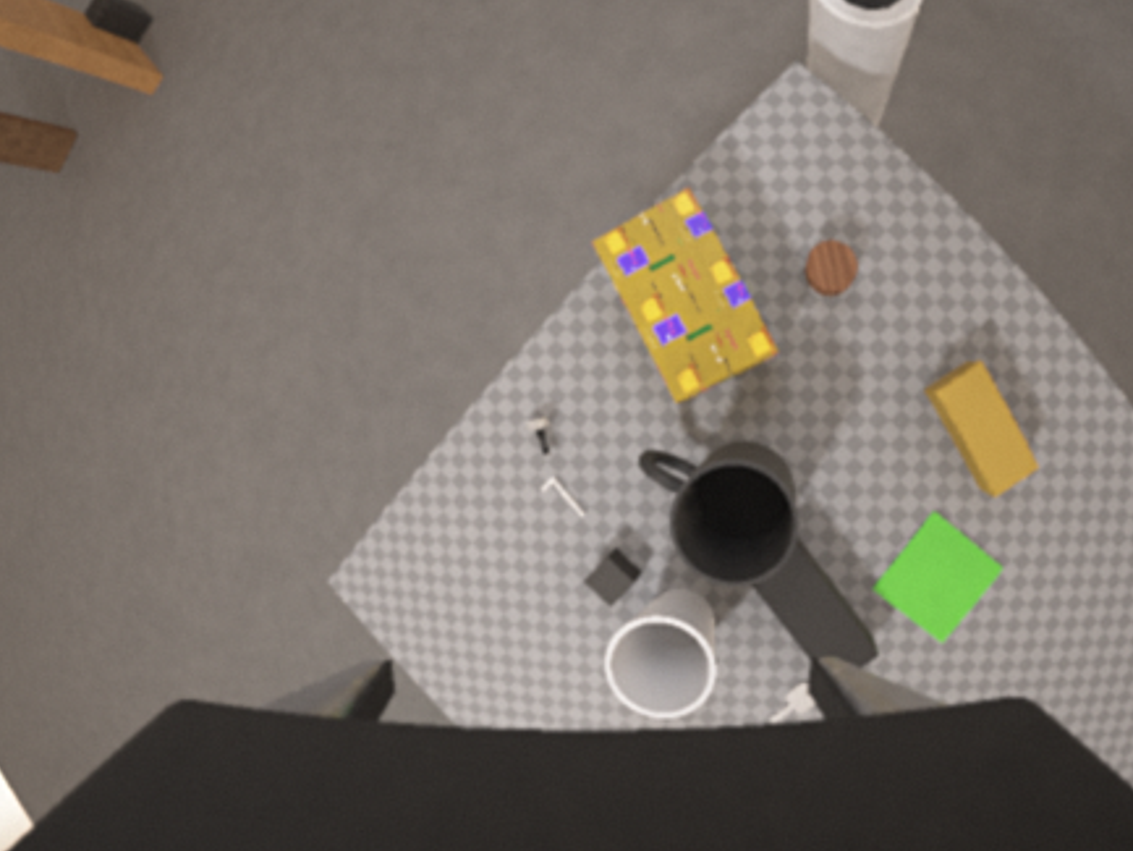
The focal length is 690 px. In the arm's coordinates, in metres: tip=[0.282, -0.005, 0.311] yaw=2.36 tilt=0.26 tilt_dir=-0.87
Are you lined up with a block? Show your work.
Block: pixel (817, 611)
Going straight down, the gripper lands at: (736, 453)
Error right in the image ≈ 0.066 m
Error up in the image ≈ -0.108 m
Image right, in the arm's axes = (cos(yaw), sin(yaw)) = (cos(2.36), sin(2.36)) = (-0.710, 0.704)
Image up, in the arm's axes = (-sin(yaw), cos(yaw)) = (-0.704, -0.710)
Move = error right × image right + error up × image up = 0.066 × (-0.710, 0.704) + (-0.108) × (-0.704, -0.710) = (0.029, 0.123) m
Target = tip + move = (0.282, -0.005) + (0.029, 0.123) = (0.311, 0.118) m
Distance to move = √(0.029² + 0.123²) = 0.126 m
Lined up (within 0.02 m)? 0.126 ≥ 0.02, so no
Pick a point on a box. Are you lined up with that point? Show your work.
Box: pixel (684, 297)
Going straight down, the gripper lands at: (736, 453)
Error right in the image ≈ -0.031 m
Error up in the image ≈ 0.109 m
Image right, in the arm's axes = (cos(yaw), sin(yaw)) = (cos(2.36), sin(2.36)) = (-0.710, 0.704)
Image up, in the arm's axes = (-sin(yaw), cos(yaw)) = (-0.704, -0.710)
Move = error right × image right + error up × image up = -0.031 × (-0.710, 0.704) + 0.109 × (-0.704, -0.710) = (-0.055, -0.099) m
Target = tip + move = (0.282, -0.005) + (-0.055, -0.099) = (0.227, -0.104) m
Distance to move = √((-0.055)² + (-0.099)²) = 0.113 m
Lined up (within 0.02 m)? 0.113 ≥ 0.02, so no
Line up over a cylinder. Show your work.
Cylinder: pixel (830, 268)
Going straight down, the gripper lands at: (736, 453)
Error right in the image ≈ 0.068 m
Error up in the image ≈ 0.133 m
Image right, in the arm's axes = (cos(yaw), sin(yaw)) = (cos(2.36), sin(2.36)) = (-0.710, 0.704)
Image up, in the arm's axes = (-sin(yaw), cos(yaw)) = (-0.704, -0.710)
Move = error right × image right + error up × image up = 0.068 × (-0.710, 0.704) + 0.133 × (-0.704, -0.710) = (-0.142, -0.047) m
Target = tip + move = (0.282, -0.005) + (-0.142, -0.047) = (0.140, -0.052) m
Distance to move = √((-0.142)² + (-0.047)²) = 0.150 m
Already lined up (within 0.02 m)? 0.150 ≥ 0.02, so no
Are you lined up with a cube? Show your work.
Cube: pixel (613, 577)
Going straight down, the gripper lands at: (736, 453)
Error right in the image ≈ -0.087 m
Error up in the image ≈ -0.094 m
Image right, in the arm's axes = (cos(yaw), sin(yaw)) = (cos(2.36), sin(2.36)) = (-0.710, 0.704)
Image up, in the arm's axes = (-sin(yaw), cos(yaw)) = (-0.704, -0.710)
Move = error right × image right + error up × image up = -0.087 × (-0.710, 0.704) + (-0.094) × (-0.704, -0.710) = (0.128, 0.005) m
Target = tip + move = (0.282, -0.005) + (0.128, 0.005) = (0.410, 0.000) m
Distance to move = √(0.128² + 0.005²) = 0.128 m
Lined up (within 0.02 m)? 0.128 ≥ 0.02, so no
